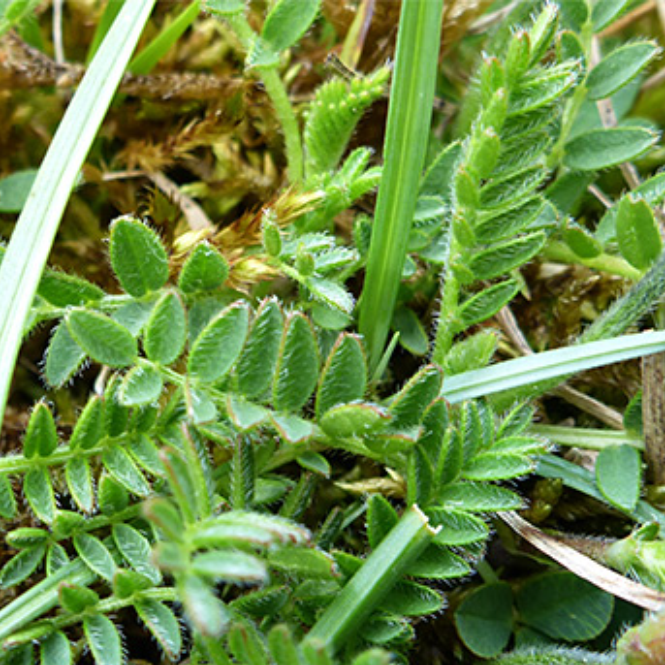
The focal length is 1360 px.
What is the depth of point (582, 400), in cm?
11.7
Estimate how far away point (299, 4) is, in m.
0.112
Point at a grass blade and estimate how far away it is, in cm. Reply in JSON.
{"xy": [574, 359], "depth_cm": 10.6}
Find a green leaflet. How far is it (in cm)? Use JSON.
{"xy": [295, 365], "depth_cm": 9.6}
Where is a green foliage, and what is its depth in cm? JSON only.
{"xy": [503, 181], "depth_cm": 10.3}
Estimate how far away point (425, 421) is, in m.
0.098
